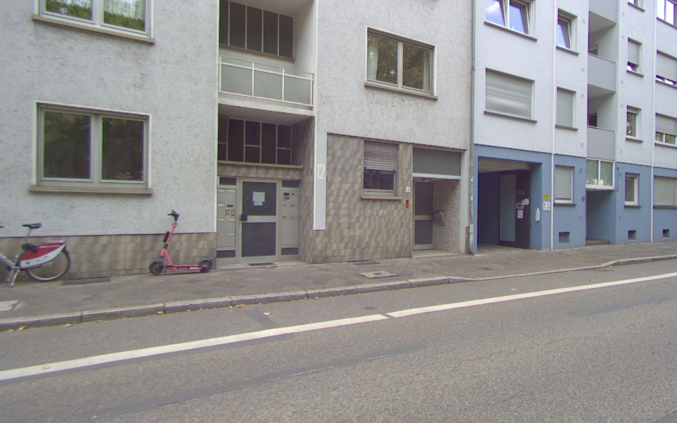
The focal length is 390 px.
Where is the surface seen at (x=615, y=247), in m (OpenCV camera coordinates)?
(10.05, 1.26, 14.17)

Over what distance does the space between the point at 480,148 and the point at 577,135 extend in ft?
17.7

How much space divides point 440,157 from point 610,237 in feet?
32.4

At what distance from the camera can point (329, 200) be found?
986 centimetres

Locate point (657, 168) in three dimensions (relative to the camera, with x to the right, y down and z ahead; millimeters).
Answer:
(15004, -1951, 18256)

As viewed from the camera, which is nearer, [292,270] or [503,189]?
[292,270]

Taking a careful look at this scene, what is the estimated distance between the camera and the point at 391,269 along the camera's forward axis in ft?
28.4

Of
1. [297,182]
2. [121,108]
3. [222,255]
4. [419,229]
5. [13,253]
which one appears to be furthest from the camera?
[419,229]

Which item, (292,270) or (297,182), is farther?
(297,182)

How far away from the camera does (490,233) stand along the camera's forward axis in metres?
15.8

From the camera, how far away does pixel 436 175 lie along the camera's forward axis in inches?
498

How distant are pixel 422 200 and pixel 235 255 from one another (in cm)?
672

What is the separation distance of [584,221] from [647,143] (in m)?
4.61

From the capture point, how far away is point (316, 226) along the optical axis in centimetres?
968

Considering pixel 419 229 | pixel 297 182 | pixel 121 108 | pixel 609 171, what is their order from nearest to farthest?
pixel 121 108 → pixel 297 182 → pixel 419 229 → pixel 609 171

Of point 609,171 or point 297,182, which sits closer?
point 297,182

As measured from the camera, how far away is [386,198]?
423 inches

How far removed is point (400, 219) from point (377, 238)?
0.93 m

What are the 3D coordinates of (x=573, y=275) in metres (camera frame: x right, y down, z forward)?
(5.51, 1.44, 9.19)

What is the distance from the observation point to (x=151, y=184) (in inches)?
311

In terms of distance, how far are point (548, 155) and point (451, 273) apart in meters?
8.10

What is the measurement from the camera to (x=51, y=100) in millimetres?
7094

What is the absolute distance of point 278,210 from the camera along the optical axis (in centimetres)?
1004
